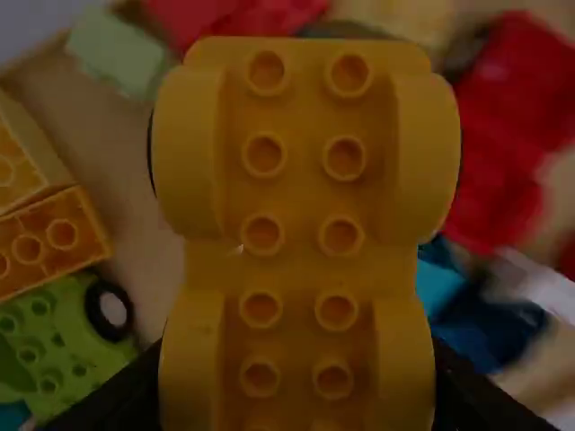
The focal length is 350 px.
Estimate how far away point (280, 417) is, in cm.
7.6
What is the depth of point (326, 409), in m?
0.076
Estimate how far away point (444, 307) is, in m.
0.152
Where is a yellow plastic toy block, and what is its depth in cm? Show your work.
Pixel: (55, 237)
Endpoints: (28, 206), (57, 277)
Size in pixels = sqrt((57 - 28)^2 + (277 - 206)^2) = 77 px
Real size ≈ 3.2 cm
Depth = focal length * real size / size in pixels = 350 * 3.2 / 77 = 14.5 cm
